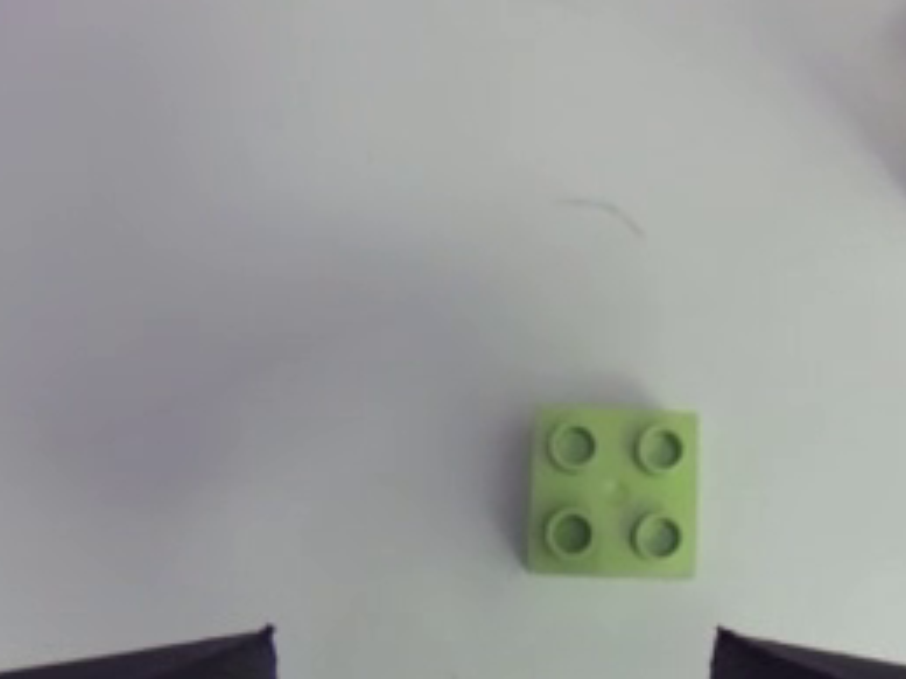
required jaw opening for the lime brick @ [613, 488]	31 millimeters.
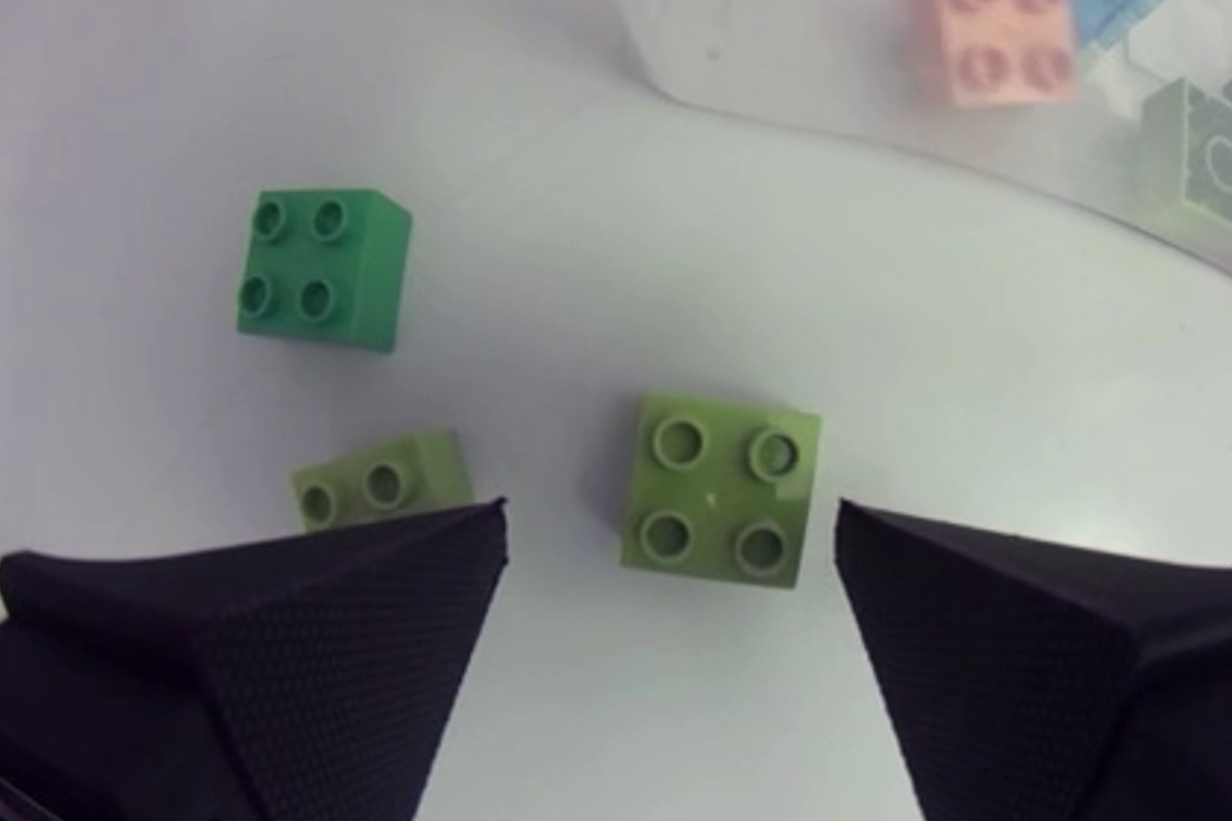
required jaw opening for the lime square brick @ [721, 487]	31 millimeters.
